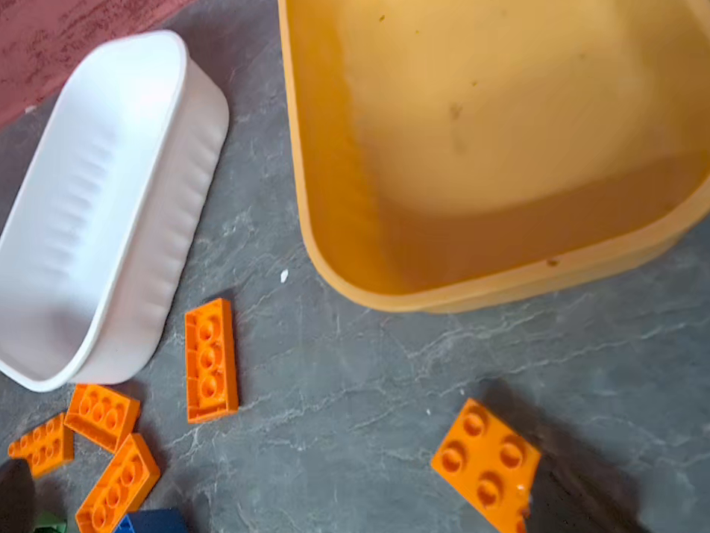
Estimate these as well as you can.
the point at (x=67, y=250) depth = 41 cm
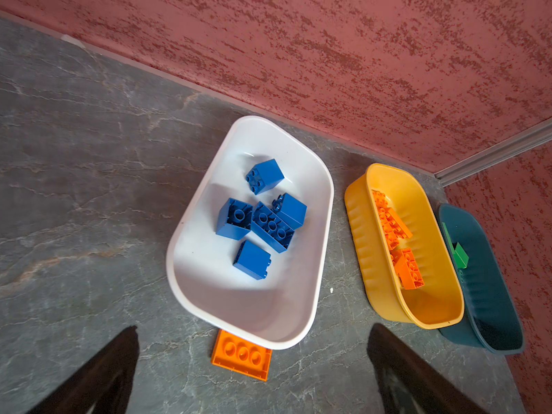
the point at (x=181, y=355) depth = 23 cm
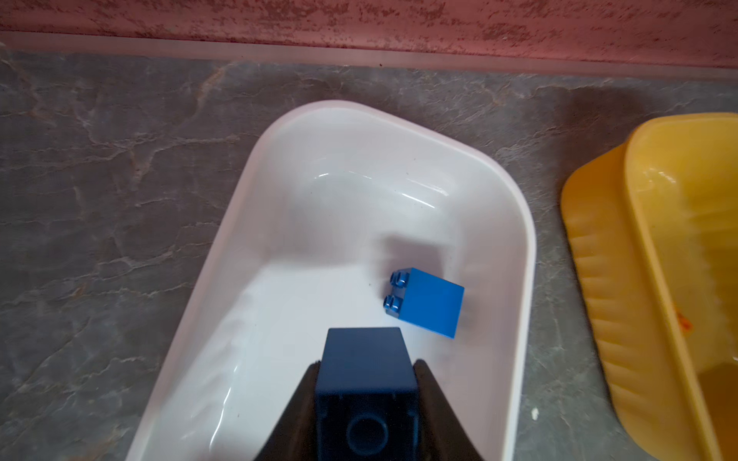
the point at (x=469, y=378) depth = 16 cm
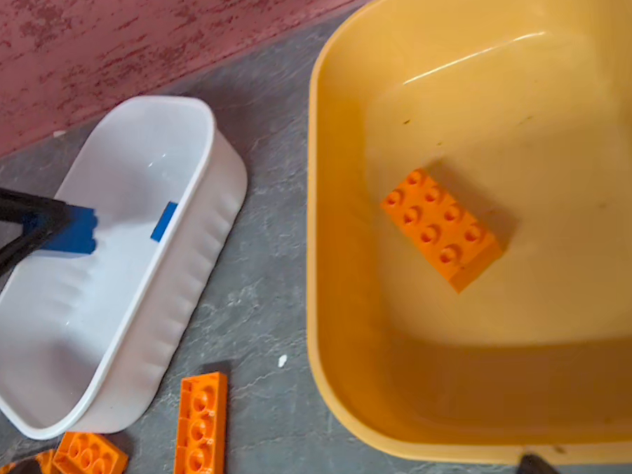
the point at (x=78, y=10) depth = 45 cm
